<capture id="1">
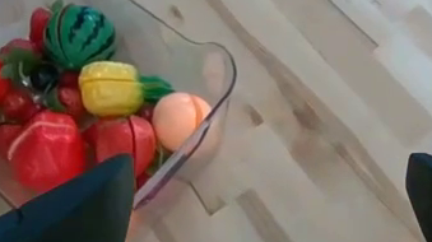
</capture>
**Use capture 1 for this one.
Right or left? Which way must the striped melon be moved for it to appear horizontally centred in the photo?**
right

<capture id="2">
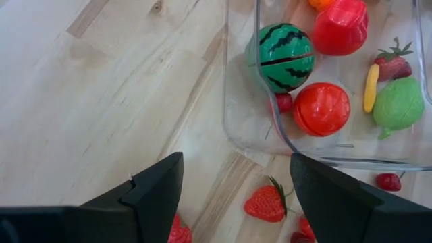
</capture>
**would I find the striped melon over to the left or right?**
right

